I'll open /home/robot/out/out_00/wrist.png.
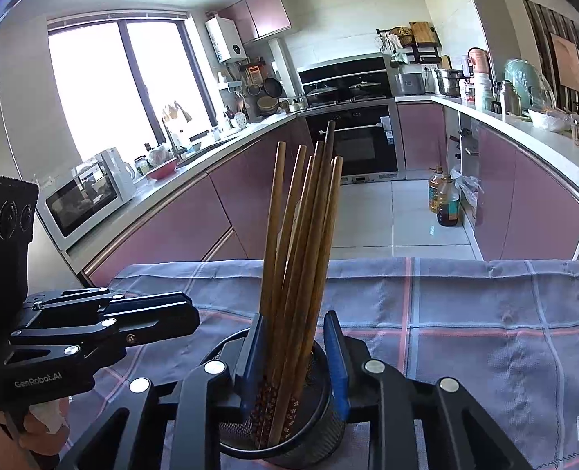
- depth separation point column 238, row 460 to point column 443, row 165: 1.73 m
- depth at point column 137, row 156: 1.42 m
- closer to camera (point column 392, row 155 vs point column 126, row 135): Point column 126, row 135
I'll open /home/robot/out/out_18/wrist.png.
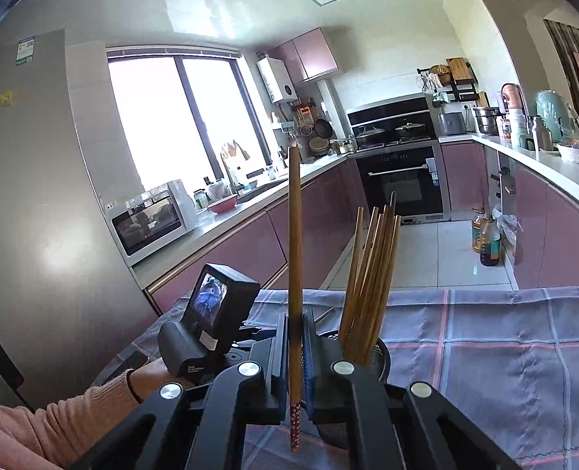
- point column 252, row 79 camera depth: 2.20 m
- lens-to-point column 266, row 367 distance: 0.08 m
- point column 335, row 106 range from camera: 2.62 m
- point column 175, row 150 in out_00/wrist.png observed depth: 1.51 m
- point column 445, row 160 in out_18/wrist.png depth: 1.84 m
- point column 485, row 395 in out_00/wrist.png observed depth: 0.13 m
